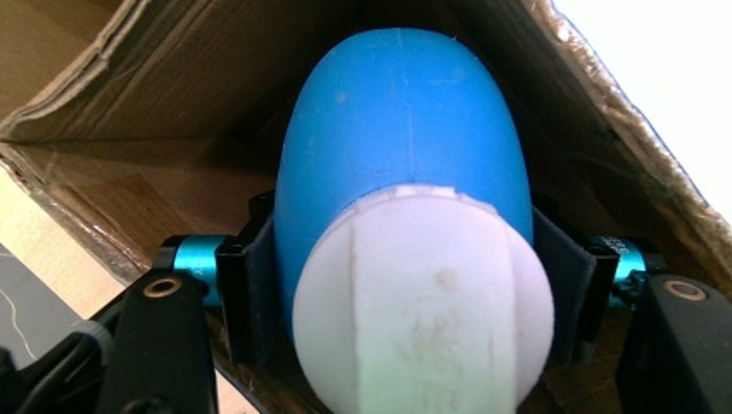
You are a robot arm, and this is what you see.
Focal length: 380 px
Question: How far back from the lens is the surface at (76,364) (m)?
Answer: Roughly 0.061 meters.

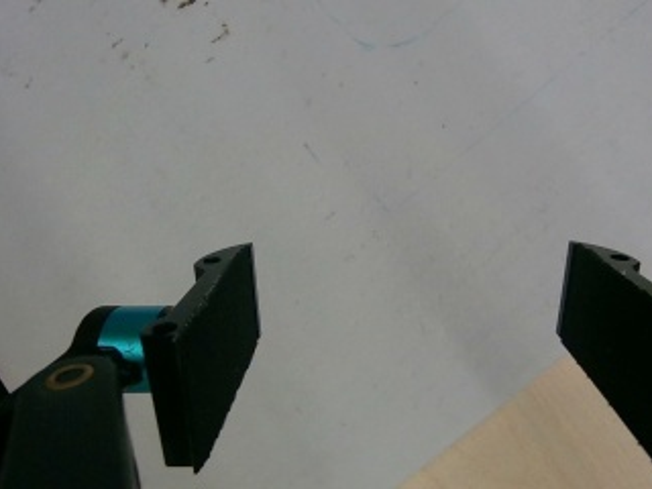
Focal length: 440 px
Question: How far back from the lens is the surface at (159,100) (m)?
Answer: Roughly 0.288 meters.

